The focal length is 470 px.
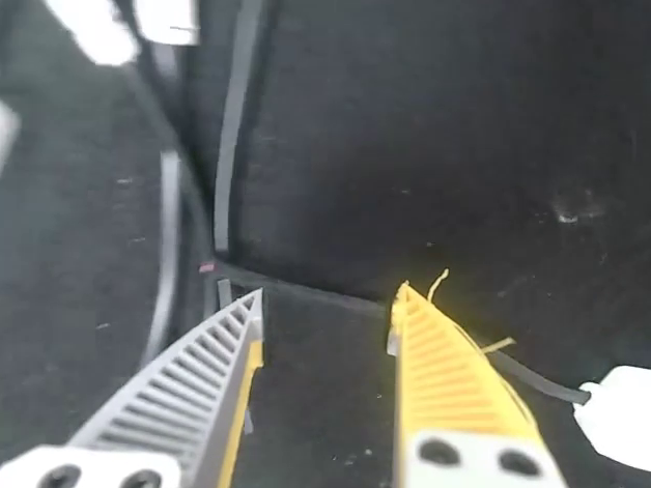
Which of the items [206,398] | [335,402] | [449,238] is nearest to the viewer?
[206,398]

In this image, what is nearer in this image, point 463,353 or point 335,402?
point 463,353

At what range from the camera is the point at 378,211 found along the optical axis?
0.420 feet

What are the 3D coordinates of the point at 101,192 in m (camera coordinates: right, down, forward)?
(-0.058, -0.013, 0.121)

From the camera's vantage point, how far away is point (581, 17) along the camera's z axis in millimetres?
110

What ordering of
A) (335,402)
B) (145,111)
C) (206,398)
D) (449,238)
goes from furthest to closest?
(335,402)
(449,238)
(145,111)
(206,398)

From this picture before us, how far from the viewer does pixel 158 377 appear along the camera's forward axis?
9.3 cm

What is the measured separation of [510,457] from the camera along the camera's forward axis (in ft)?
0.248

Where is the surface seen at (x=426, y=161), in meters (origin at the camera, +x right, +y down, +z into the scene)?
(0.026, -0.021, 0.123)

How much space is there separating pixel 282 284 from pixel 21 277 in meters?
0.073

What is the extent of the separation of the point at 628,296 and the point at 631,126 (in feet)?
0.173

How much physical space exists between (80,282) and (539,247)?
0.130 m

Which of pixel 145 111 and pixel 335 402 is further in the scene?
pixel 335 402

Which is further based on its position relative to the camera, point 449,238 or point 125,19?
point 449,238

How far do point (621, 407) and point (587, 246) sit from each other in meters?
0.057

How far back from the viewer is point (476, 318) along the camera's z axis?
0.476 ft

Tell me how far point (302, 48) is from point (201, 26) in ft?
0.075

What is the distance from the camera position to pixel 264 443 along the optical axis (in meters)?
0.163

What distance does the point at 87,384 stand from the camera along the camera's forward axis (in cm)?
14.9

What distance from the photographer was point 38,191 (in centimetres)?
12.0

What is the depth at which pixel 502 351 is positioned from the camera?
0.151m

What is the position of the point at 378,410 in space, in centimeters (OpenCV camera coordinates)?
(1.8, 5.6, 15.9)

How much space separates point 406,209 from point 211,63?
6.1 cm
